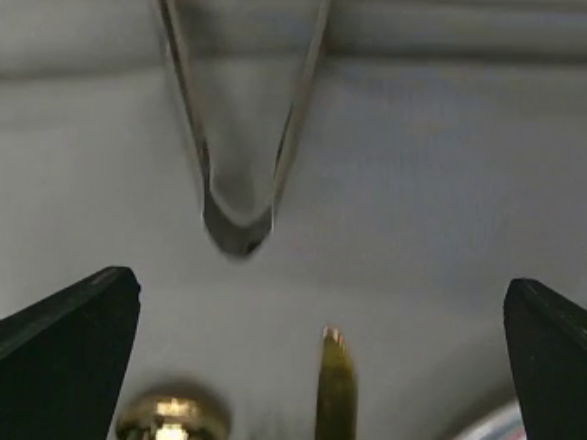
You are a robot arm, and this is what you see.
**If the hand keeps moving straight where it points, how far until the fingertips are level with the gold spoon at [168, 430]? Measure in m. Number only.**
0.011

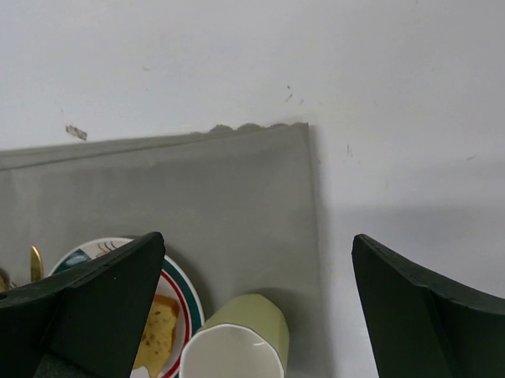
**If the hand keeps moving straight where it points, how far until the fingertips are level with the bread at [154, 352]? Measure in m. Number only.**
0.015

